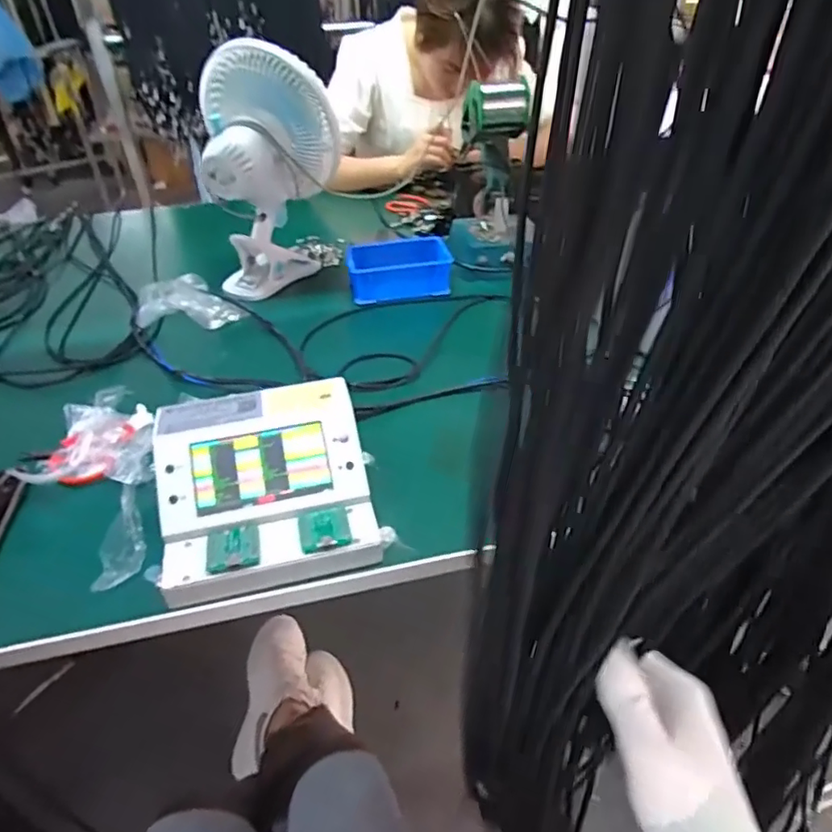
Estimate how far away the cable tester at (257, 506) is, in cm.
51.5
